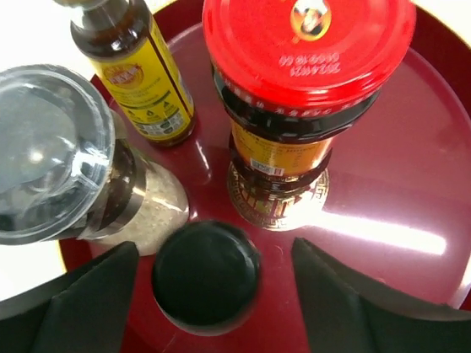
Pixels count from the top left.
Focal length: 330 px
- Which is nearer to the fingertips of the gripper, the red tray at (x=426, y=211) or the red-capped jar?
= red-capped jar
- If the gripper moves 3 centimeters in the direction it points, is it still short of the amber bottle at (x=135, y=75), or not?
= yes
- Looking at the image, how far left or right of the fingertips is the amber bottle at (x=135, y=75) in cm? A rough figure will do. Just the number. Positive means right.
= -4
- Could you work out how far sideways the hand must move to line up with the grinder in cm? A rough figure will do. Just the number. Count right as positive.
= -5
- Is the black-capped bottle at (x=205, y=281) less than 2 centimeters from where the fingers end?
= no
